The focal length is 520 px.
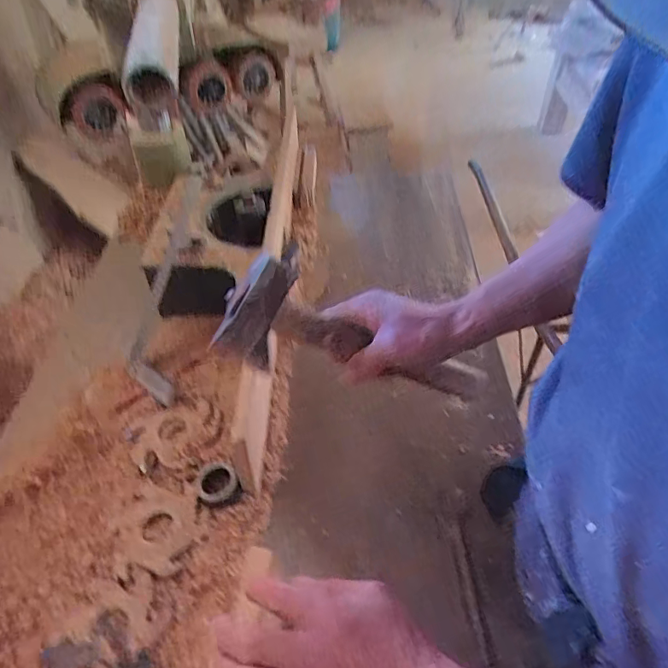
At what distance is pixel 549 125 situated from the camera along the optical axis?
2430mm

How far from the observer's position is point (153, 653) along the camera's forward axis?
1.639 ft

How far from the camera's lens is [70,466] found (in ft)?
2.100

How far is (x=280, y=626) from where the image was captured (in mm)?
360

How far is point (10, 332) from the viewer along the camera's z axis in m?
1.402

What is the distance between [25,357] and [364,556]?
1135mm

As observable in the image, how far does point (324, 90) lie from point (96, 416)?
1922mm

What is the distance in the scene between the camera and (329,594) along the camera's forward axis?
0.385 metres

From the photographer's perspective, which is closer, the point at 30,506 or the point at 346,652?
the point at 346,652

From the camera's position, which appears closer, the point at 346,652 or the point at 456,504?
the point at 346,652

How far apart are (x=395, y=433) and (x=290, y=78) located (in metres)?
1.858

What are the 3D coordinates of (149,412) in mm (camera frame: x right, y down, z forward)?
(-242, 103, 688)

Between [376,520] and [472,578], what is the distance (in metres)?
0.121

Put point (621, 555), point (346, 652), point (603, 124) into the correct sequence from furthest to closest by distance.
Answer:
point (603, 124)
point (346, 652)
point (621, 555)

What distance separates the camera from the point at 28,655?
50.0 centimetres

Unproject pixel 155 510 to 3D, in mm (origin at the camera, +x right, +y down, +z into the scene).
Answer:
(-206, 204, 604)

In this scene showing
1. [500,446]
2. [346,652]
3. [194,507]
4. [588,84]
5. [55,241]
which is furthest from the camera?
[588,84]

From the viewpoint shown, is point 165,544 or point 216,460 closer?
point 165,544

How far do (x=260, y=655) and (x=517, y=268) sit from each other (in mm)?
368

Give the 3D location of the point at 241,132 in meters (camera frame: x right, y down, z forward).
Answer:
(-0.289, -0.628, 1.632)

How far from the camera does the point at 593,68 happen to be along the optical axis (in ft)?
6.990

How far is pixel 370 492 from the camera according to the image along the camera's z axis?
2.086ft

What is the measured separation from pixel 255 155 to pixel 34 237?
2.605ft
